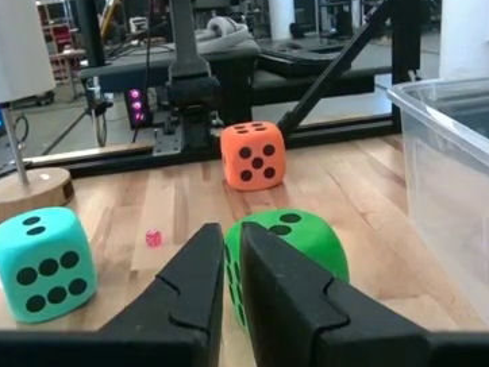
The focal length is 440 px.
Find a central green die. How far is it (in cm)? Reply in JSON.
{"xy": [301, 227], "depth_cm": 33.5}
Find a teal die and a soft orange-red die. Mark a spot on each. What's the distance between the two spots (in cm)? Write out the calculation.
Teal die: pixel (41, 246), depth: about 37.7 cm
Soft orange-red die: pixel (250, 142), depth: about 59.1 cm
Offset in the image plane: about 23.1 cm
Depth offset = 59.1 - 37.7 = 21.4 cm
Total distance = sqrt(offset in the image plane^2 + depth offset^2) = sqrt(23.1^2 + 21.4^2) = 31.5 cm
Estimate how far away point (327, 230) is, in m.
0.329
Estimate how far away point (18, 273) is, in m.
0.371
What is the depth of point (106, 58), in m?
1.210
